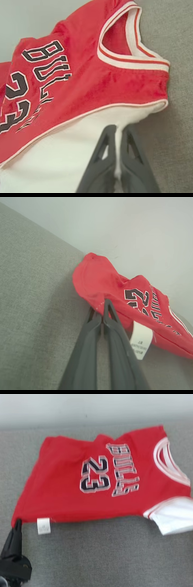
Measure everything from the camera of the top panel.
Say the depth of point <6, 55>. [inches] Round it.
28 in.
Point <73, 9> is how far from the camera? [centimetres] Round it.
61 cm.
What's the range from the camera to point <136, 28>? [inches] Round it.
12 in.
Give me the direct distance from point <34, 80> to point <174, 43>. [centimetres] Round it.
22 cm.
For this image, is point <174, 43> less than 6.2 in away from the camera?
No.
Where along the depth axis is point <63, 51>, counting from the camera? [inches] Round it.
14 in.
